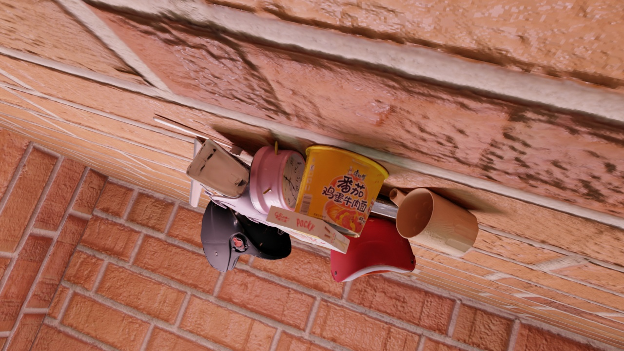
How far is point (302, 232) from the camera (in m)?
0.670
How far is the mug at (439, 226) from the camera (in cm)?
73.7
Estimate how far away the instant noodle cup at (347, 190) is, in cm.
70.1
